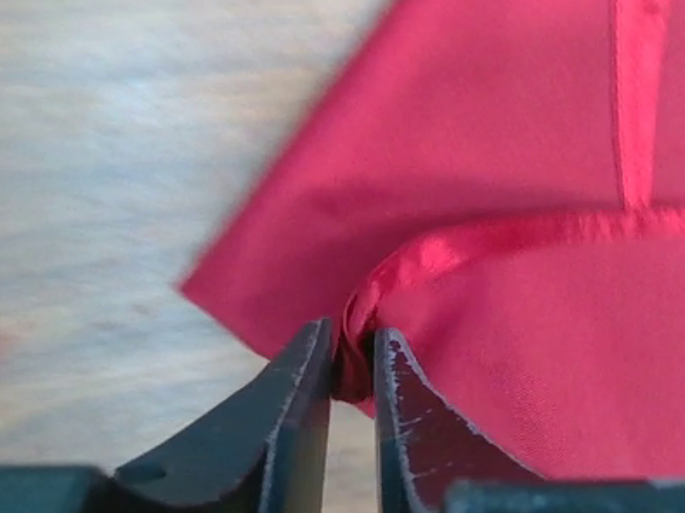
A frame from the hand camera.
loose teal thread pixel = can't see any loose teal thread
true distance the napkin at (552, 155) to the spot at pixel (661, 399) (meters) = 0.091
